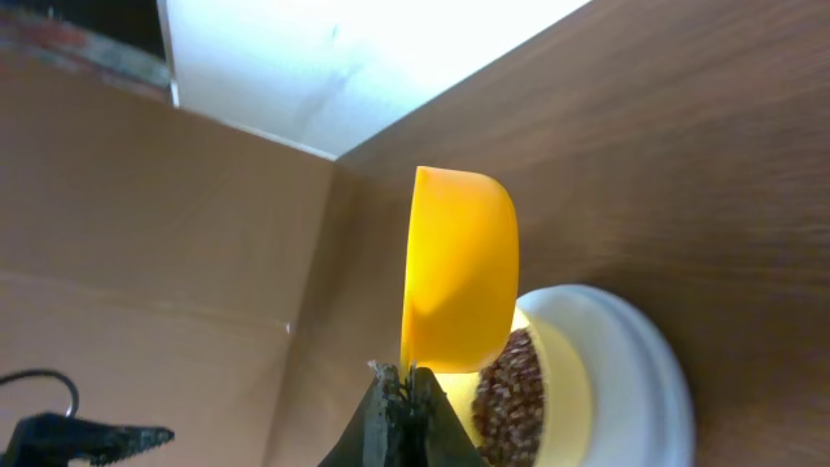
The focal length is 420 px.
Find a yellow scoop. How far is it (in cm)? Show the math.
Position in the image: (462, 251)
Endpoints: (455, 371), (468, 173)
Span in pixels = √((468 − 455)² + (371 − 173)²) = 198 px
Actual span ≈ 5.8 cm
Distance = focal length × actual span ÷ span in pixels = 420 × 5.8 ÷ 198 = 12.3 cm
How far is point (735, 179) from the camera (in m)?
0.23
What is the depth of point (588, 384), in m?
0.23
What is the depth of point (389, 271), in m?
0.60
